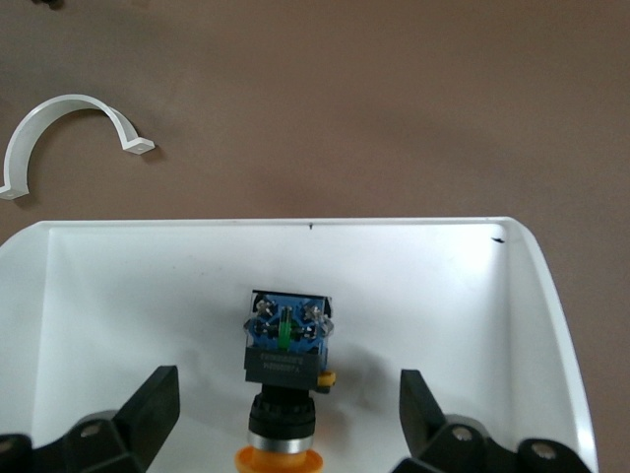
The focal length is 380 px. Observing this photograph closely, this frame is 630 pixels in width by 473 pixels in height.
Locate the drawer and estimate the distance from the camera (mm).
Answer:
(129,297), 216 mm

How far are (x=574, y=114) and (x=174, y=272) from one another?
40.1 cm

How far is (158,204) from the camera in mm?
440

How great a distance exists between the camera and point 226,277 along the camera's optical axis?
0.658 ft

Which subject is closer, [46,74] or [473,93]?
[473,93]

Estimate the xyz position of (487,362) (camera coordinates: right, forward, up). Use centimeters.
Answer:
(8.1, 17.9, -5.9)

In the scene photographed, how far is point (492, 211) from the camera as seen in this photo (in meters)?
0.383

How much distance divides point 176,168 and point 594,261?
44.8cm

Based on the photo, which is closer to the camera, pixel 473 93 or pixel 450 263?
pixel 450 263

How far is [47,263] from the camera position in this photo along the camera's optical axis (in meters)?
0.227

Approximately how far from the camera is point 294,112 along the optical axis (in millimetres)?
423

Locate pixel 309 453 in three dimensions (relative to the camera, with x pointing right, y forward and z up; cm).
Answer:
(-0.4, 17.0, -9.7)

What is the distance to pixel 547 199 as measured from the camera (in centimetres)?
37.5

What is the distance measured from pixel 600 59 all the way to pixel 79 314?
504 millimetres

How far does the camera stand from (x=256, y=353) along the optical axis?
0.169 metres

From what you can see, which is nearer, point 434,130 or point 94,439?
point 94,439

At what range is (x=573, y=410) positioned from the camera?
0.129m

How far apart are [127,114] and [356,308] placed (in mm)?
409
